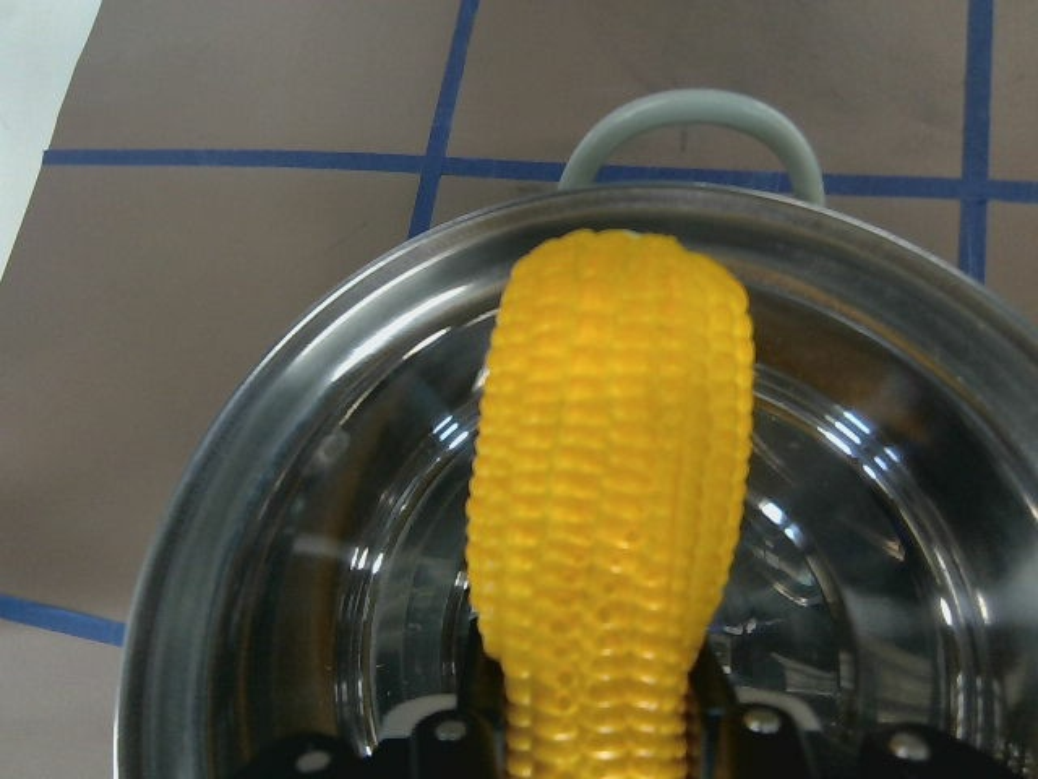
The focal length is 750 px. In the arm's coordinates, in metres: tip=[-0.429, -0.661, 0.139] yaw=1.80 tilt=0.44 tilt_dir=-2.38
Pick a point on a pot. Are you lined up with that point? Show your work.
Pot: at (863, 461)
Spot straight below the gripper: (581, 661)
Error right in the picture: about 0.072 m
Error up in the picture: about 0.049 m
Picture right, in the arm's axes = (cos(yaw), sin(yaw)) = (cos(1.80), sin(1.80)) = (-0.227, 0.974)
Picture up, in the arm's axes = (-sin(yaw), cos(yaw)) = (-0.974, -0.227)
Move = error right * picture right + error up * picture up = 0.072 * (-0.227, 0.974) + 0.049 * (-0.974, -0.227) = (-0.064, 0.059) m
Target = tip + move = (-0.429, -0.661) + (-0.064, 0.059) = (-0.493, -0.602) m
Distance to move = sqrt((-0.064)^2 + 0.059^2) = 0.087 m
Lined up (within 0.02 m)? 0.087 >= 0.02, so no
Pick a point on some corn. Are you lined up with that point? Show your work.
Corn: at (618, 404)
Spot straight below the gripper: (581, 661)
Error right in the picture: about 0.014 m
Error up in the picture: about 0.047 m
Picture right, in the arm's axes = (cos(yaw), sin(yaw)) = (cos(1.80), sin(1.80)) = (-0.227, 0.974)
Picture up, in the arm's axes = (-sin(yaw), cos(yaw)) = (-0.974, -0.227)
Move = error right * picture right + error up * picture up = 0.014 * (-0.227, 0.974) + 0.047 * (-0.974, -0.227) = (-0.049, 0.003) m
Target = tip + move = (-0.429, -0.661) + (-0.049, 0.003) = (-0.478, -0.658) m
Distance to move = sqrt((-0.049)^2 + 0.003^2) = 0.049 m
Lined up (within 0.02 m)? 0.049 >= 0.02, so no
